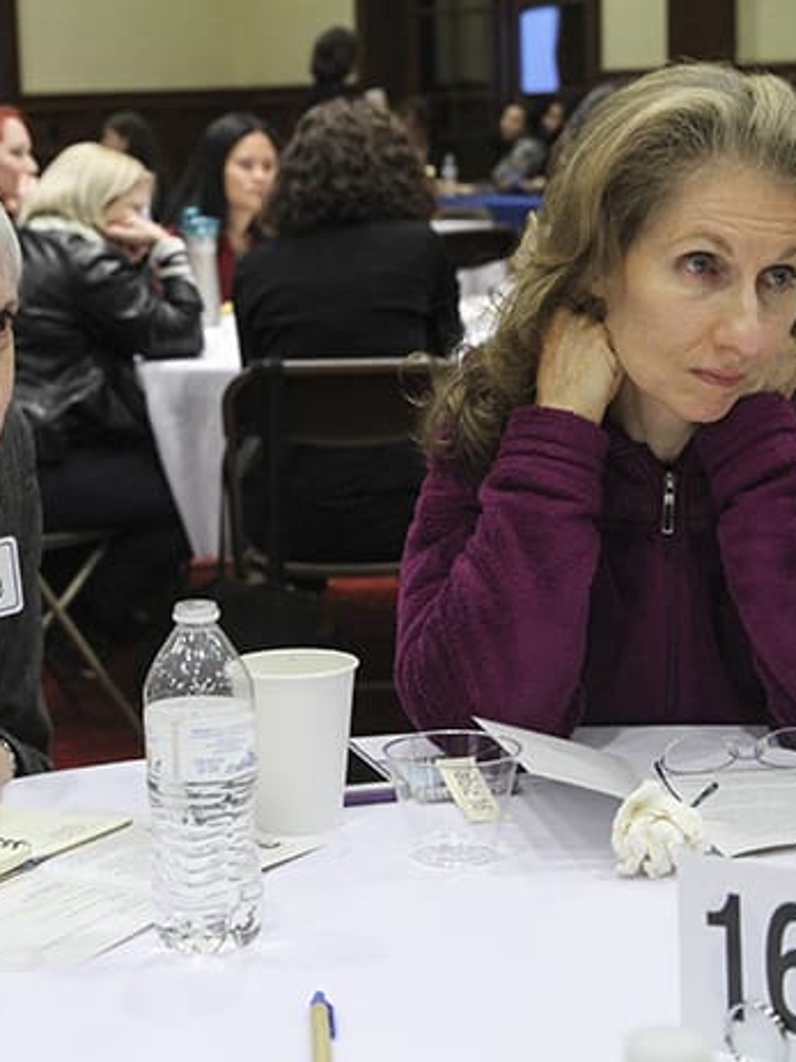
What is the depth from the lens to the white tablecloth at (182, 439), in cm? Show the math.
Edge pixels: (230, 316), (192, 562)
Real size across the line of sight ≈ 39.6 cm
Size in pixels = √((230 − 192)² + (562 − 316)²) = 249 px
Focal length ≈ 3210 px
Depth = focal length × real size / size in pixels = 3210 × 39.6 / 249 = 510.5 cm
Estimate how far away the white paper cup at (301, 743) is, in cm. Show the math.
Edge pixels: (299, 648), (308, 838)
Real size across the line of sight ≈ 12.2 cm
Size in pixels = √((308 − 299)² + (838 − 648)²) = 190 px
Depth = focal length × real size / size in pixels = 3210 × 12.2 / 190 = 206.1 cm
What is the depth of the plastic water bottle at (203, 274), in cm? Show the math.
Edge pixels: (200, 211), (205, 327)
Real size across the line of sight ≈ 22.4 cm
Size in pixels = √((205 − 200)² + (327 − 211)²) = 116 px
Depth = focal length × real size / size in pixels = 3210 × 22.4 / 116 = 619.9 cm
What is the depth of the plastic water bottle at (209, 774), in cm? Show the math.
Edge pixels: (194, 598), (207, 951)
Real size across the line of sight ≈ 21.2 cm
Size in pixels = √((207 − 194)² + (951 − 598)²) = 353 px
Depth = focal length × real size / size in pixels = 3210 × 21.2 / 353 = 192.8 cm
